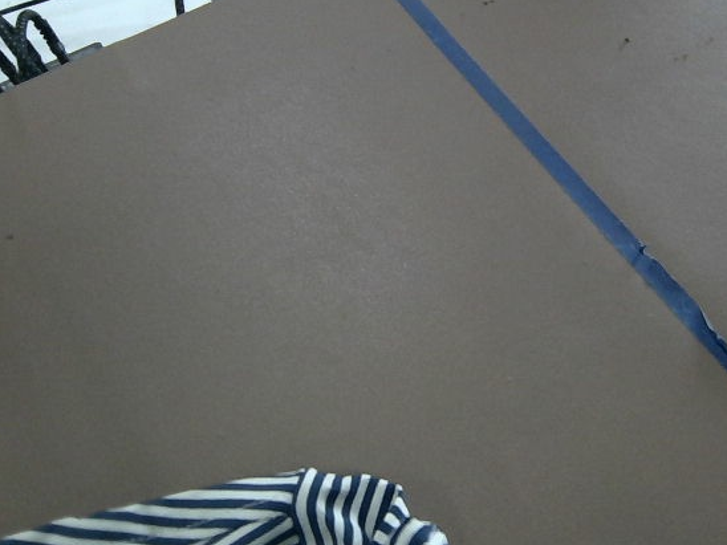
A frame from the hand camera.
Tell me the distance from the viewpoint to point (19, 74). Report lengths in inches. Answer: ~13.0 in
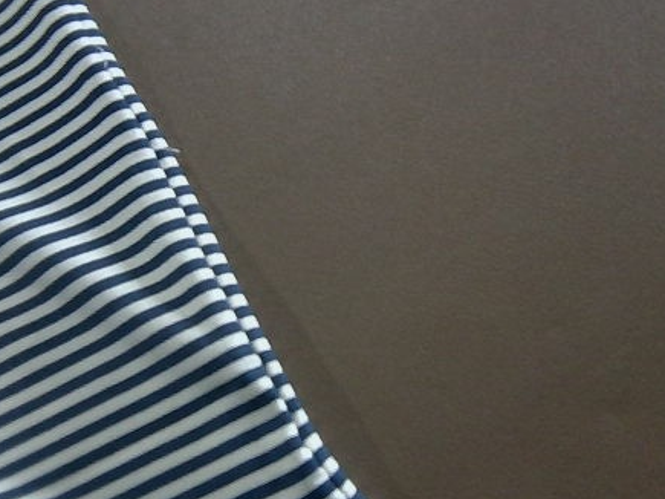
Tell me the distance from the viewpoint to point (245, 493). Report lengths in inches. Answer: ~6.6 in
